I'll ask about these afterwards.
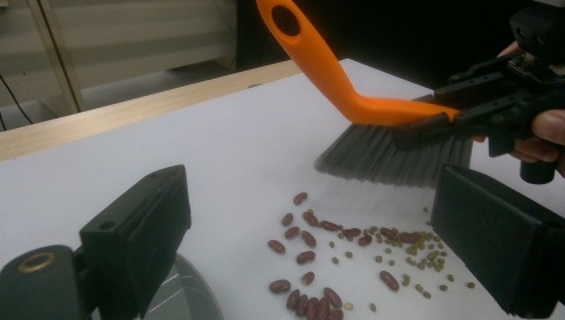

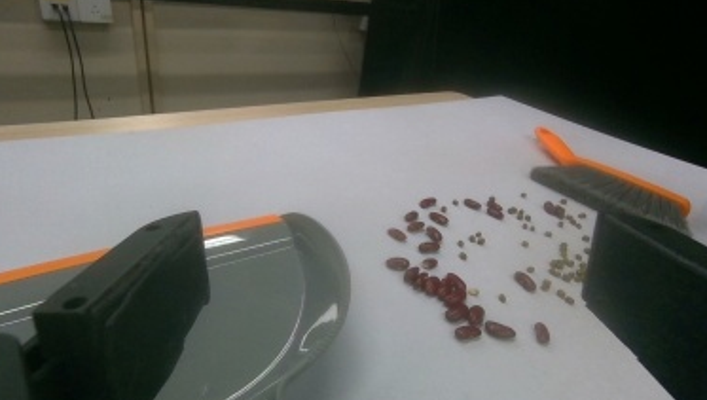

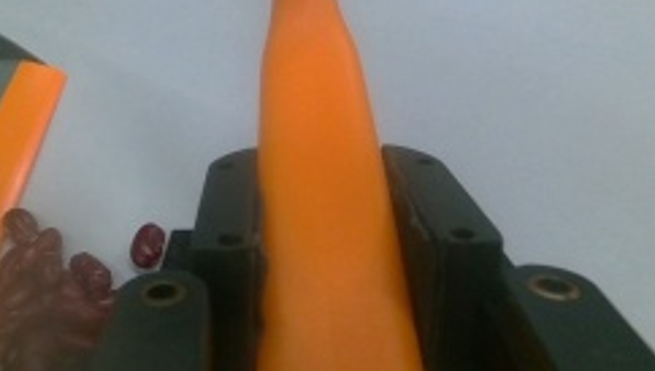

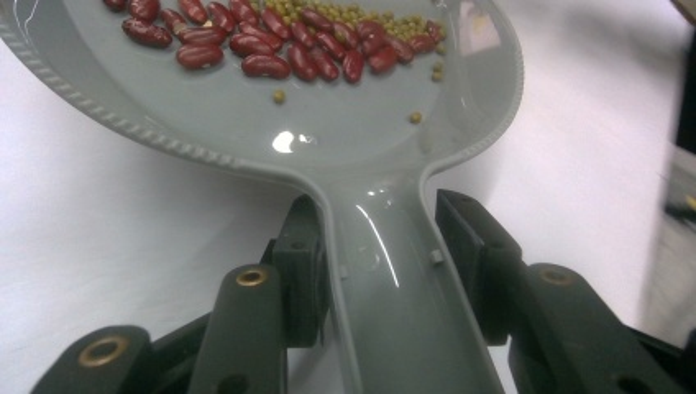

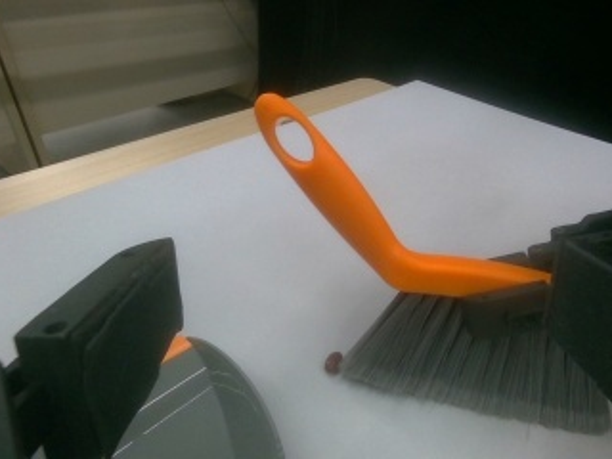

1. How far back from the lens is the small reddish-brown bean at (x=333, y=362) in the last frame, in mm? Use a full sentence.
Relative to the camera, the small reddish-brown bean at (x=333, y=362) in the last frame sits at a depth of 236 mm.
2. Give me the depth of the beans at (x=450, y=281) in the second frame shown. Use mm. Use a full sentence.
The depth of the beans at (x=450, y=281) in the second frame shown is 258 mm.
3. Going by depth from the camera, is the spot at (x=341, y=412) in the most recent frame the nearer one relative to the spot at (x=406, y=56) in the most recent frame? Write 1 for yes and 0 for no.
1
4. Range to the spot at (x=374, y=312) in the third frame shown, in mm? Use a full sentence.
The distance from the camera to the spot at (x=374, y=312) in the third frame shown comes out to 79 mm.
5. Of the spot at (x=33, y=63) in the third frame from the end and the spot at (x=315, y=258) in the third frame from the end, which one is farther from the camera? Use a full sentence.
Measured from the camera, the farther of the spot at (x=315, y=258) in the third frame from the end and the spot at (x=33, y=63) in the third frame from the end is the spot at (x=33, y=63) in the third frame from the end.
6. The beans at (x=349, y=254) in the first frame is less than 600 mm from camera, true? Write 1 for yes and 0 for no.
1
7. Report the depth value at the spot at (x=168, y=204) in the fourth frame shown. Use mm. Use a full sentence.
From the lens, the spot at (x=168, y=204) in the fourth frame shown is about 154 mm away.
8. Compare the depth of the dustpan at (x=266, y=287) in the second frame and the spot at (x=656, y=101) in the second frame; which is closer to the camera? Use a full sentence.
Of the dustpan at (x=266, y=287) in the second frame and the spot at (x=656, y=101) in the second frame, the one in front from the camera's view is the dustpan at (x=266, y=287) in the second frame.
